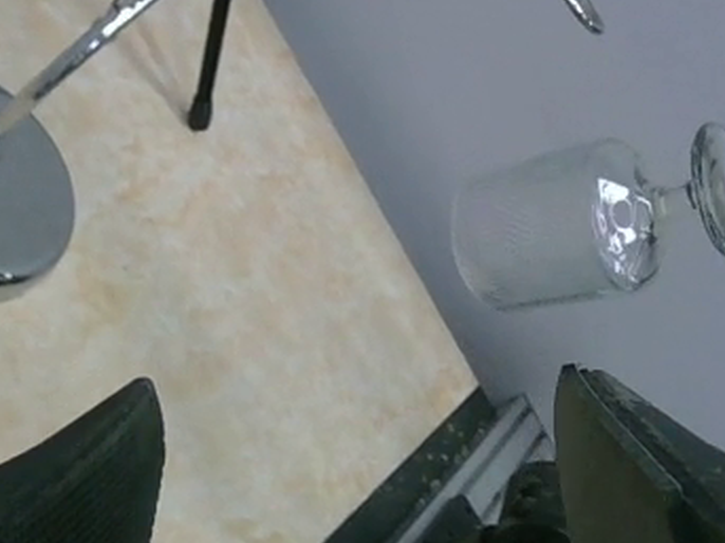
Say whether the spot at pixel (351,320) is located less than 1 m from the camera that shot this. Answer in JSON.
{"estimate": true}

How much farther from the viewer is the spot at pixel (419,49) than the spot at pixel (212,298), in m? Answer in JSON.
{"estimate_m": 0.282}

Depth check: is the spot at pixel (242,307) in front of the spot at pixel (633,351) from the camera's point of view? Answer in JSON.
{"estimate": true}

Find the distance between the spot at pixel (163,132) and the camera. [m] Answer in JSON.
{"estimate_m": 0.683}

